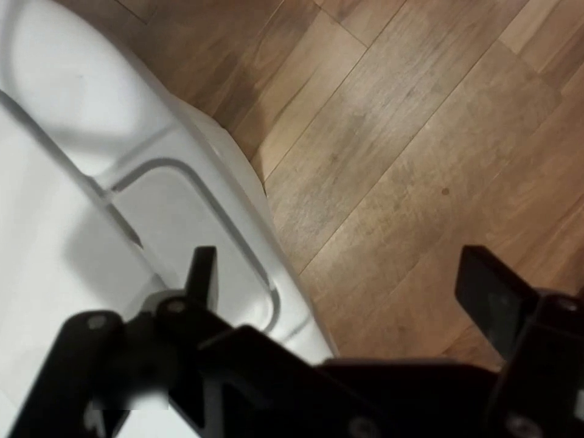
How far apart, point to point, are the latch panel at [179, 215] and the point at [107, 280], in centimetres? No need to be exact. approximately 4 centimetres
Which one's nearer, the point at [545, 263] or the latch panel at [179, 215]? the latch panel at [179, 215]
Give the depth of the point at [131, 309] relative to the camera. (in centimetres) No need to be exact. approximately 18 centimetres
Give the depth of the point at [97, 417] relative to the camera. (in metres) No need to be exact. approximately 0.08 metres
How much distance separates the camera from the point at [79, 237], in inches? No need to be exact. approximately 7 inches
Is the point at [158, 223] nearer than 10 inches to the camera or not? yes
